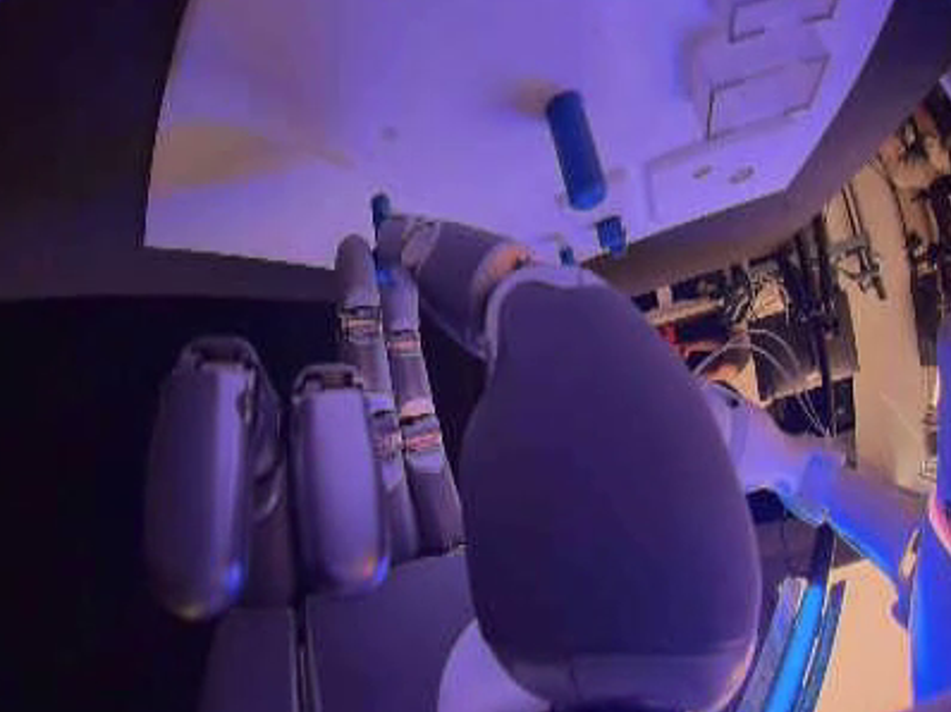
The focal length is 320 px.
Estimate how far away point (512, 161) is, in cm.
16.4
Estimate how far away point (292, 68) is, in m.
0.08
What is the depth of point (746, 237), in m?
0.39
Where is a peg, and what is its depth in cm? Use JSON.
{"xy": [577, 149], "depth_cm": 11.0}
